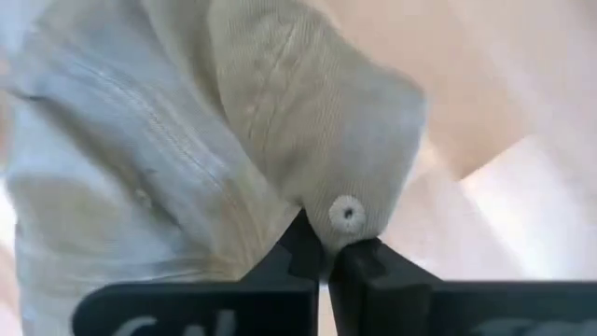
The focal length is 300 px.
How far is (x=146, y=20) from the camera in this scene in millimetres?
154

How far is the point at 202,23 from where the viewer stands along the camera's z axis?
0.482 ft

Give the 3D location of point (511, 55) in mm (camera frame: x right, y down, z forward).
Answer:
(105, -56, 147)

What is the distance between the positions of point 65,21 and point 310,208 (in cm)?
16.7

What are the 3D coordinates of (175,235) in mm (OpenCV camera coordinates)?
(-68, 37, 168)

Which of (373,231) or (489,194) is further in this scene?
(489,194)

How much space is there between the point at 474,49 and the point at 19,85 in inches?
9.53

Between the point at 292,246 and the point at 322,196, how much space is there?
1.08 inches

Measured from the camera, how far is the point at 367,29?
153 millimetres

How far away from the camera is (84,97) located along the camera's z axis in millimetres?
164

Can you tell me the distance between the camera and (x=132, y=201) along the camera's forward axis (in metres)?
0.17

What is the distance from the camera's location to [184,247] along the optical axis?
0.17m

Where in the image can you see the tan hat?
[233, 121]

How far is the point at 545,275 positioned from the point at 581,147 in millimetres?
67

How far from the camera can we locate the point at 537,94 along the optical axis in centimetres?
14.8

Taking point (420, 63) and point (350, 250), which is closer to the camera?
point (350, 250)

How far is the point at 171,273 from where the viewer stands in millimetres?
167
